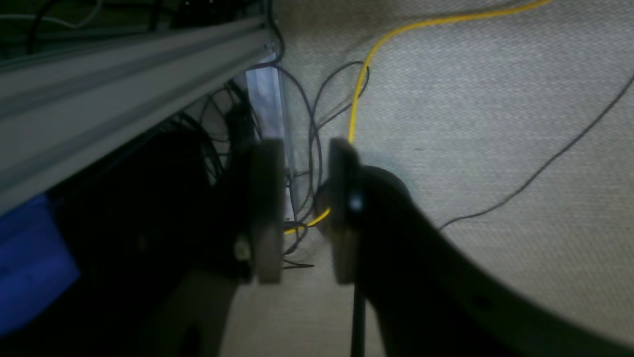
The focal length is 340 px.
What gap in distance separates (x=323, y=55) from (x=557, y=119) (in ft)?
1.188

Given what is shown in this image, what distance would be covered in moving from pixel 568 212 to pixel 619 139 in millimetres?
131

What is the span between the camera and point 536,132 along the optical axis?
20.87 inches

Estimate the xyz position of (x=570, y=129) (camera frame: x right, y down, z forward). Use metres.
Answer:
(0.377, -0.072, 0.522)

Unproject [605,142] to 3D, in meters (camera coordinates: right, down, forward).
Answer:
(0.421, -0.052, 0.513)

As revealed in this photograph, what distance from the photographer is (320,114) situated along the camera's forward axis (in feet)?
1.886

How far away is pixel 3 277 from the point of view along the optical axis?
135mm

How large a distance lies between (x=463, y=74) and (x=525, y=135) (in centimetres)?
13.9

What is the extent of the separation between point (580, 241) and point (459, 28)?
0.410 meters

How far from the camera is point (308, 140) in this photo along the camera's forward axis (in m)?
0.596

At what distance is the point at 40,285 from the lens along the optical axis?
150 millimetres

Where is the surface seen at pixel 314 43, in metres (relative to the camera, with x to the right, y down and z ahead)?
(-0.004, -0.207, 0.527)

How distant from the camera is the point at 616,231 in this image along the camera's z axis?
571 millimetres

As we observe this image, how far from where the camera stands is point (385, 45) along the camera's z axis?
1.660ft

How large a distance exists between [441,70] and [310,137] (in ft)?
0.751

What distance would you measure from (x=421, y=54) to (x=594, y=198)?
35.8cm

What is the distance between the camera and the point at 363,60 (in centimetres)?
52.8

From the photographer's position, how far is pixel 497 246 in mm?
616
